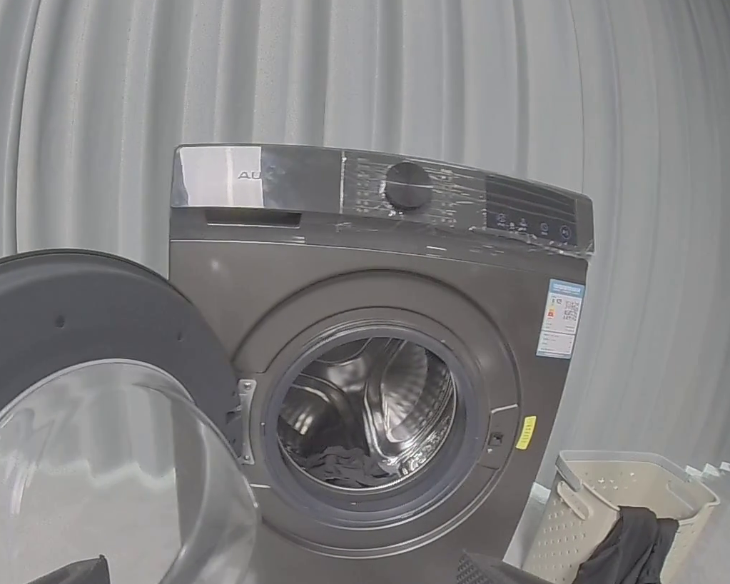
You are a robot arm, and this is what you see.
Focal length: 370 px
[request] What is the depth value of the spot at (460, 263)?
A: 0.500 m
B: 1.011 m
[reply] A
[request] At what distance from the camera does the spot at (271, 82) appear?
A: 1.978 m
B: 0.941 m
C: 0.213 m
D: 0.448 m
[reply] B
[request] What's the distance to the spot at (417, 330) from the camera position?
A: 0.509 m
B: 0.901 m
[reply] A
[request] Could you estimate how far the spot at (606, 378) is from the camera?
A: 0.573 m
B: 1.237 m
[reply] B
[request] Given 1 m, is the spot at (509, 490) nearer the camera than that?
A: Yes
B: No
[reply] A
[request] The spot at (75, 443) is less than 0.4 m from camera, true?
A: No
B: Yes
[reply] B
